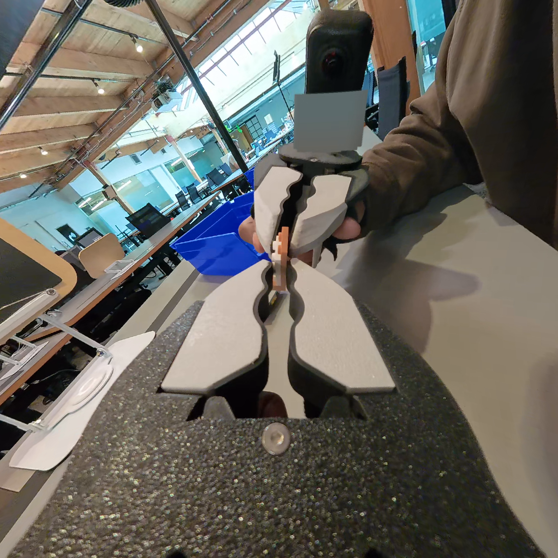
- Ranking the point at column 447, row 358 and the point at column 353, row 327 by distance from the camera, which comes out farther?
[A] the point at column 353, row 327
[B] the point at column 447, row 358
- [B]
- So how much further back is the point at column 404, row 35 than the point at column 416, row 310, then?
[A] 99 centimetres
[B] 68 centimetres
- [A]
- Where along the depth axis is the point at column 50, row 43, counting from the camera?
[A] 561 centimetres
[B] 288 centimetres
[C] 1091 centimetres
- [B]
- Give me the range from the camera to the point at column 35, row 406.
[A] 218 centimetres
[B] 141 centimetres
[C] 91 centimetres
- [A]
- quick q: the point at column 284, row 296 under 26 centimetres from the cam?
[A] Yes
[B] No
- [B]
- need distance the point at column 35, row 406 to the point at column 404, row 35
[A] 257 centimetres
[B] 169 centimetres
[C] 393 centimetres
- [C]
- Could you tell me how far apart the point at column 284, row 296 and the point at column 447, row 358 really are?
[A] 63 centimetres
[B] 109 centimetres
[C] 21 centimetres
[D] 36 centimetres
- [C]
